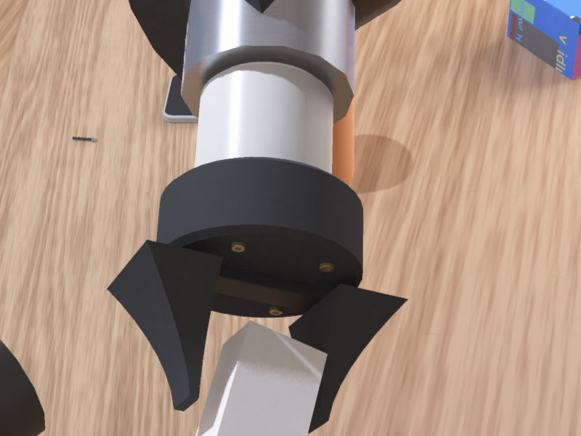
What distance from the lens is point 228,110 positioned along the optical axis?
467mm

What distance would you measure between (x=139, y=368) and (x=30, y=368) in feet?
0.273

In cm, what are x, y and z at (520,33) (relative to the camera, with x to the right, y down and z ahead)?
(22.7, -18.2, 124.2)

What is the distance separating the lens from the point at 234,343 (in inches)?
17.41

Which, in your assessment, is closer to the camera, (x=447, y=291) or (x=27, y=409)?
(x=27, y=409)

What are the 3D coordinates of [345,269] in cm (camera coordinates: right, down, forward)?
(2.0, 1.8, 45.0)

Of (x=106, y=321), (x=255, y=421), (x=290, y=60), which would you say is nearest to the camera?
(x=255, y=421)

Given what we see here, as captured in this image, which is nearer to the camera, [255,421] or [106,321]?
[255,421]

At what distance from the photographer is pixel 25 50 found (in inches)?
50.07

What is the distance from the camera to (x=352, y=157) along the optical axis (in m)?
1.088

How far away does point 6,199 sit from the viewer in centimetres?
109.8

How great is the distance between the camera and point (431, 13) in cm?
129.9

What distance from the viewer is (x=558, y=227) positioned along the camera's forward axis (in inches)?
41.29

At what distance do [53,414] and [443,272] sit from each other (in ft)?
1.072

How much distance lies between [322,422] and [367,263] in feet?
1.932

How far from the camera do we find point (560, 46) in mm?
1197

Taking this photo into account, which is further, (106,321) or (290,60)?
(106,321)

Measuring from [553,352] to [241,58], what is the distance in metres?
0.541

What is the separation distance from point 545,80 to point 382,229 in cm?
26.6

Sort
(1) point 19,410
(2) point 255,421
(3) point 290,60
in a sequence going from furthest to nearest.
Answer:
1. (1) point 19,410
2. (3) point 290,60
3. (2) point 255,421

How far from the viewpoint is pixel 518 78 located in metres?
1.209

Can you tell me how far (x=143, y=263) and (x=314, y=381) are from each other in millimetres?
72

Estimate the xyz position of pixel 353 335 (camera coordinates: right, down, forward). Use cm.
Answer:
(2.2, 4.2, 44.9)
